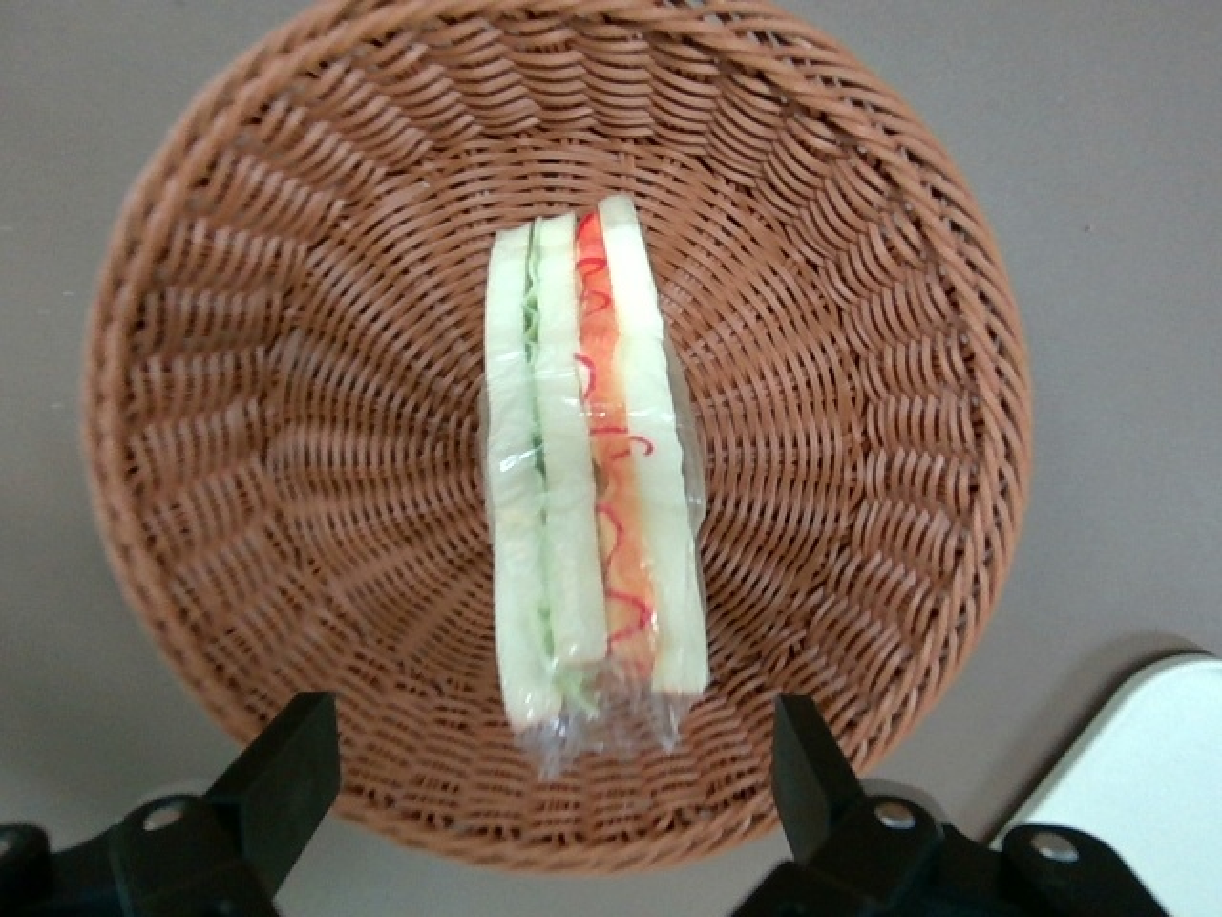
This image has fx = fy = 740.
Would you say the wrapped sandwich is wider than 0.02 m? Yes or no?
Yes
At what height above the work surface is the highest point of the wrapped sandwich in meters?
Roughly 0.129 m
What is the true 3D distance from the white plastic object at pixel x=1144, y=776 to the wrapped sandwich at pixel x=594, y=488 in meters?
Roughly 0.291 m
